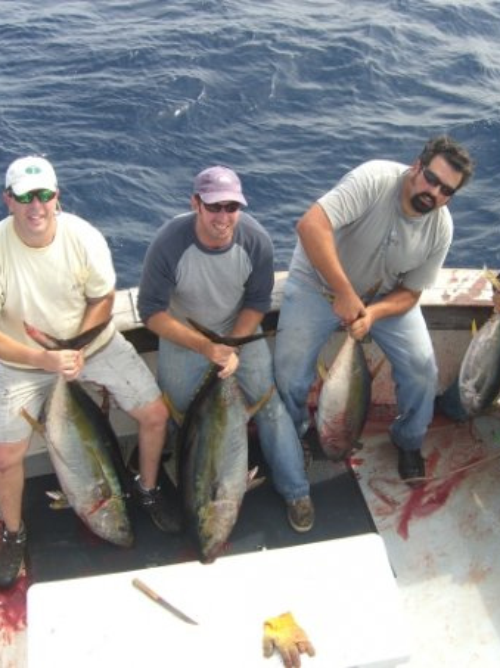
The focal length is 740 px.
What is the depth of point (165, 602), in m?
2.281
